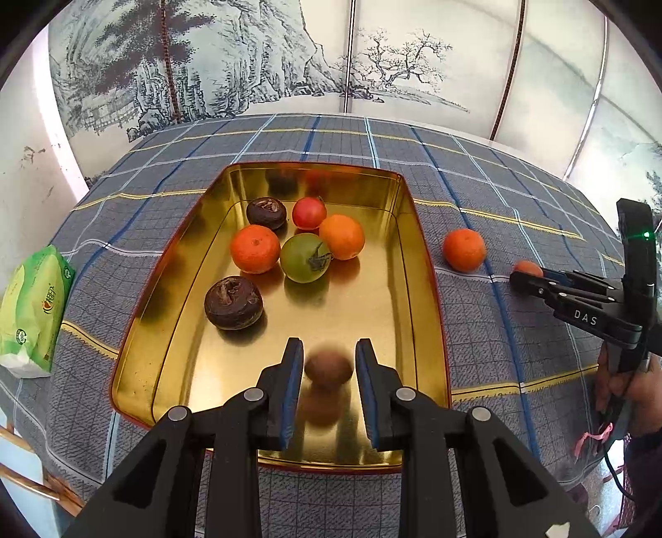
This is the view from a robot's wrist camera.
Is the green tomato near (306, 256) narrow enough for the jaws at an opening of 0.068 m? yes
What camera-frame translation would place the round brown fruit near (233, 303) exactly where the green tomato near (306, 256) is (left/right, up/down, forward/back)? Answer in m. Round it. 0.05 to the right, then 0.03 up, then 0.02 forward
